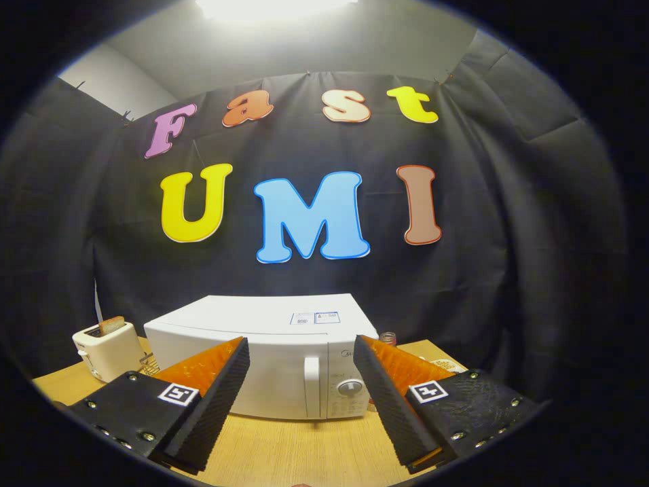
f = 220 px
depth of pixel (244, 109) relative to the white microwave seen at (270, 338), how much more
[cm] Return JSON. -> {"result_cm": 44.3}
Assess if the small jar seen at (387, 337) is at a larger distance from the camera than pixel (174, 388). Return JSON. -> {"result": true}
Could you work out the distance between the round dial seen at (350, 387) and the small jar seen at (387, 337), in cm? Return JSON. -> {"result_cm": 10.5}
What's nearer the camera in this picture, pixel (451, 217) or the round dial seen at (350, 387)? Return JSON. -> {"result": "round dial seen at (350, 387)"}
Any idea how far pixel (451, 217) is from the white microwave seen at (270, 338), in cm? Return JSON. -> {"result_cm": 65.6}
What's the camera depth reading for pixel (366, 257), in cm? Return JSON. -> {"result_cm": 63.7}
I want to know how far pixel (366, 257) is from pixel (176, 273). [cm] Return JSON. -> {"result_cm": 62.7}
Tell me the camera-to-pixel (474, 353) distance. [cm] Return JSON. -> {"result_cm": 58.2}
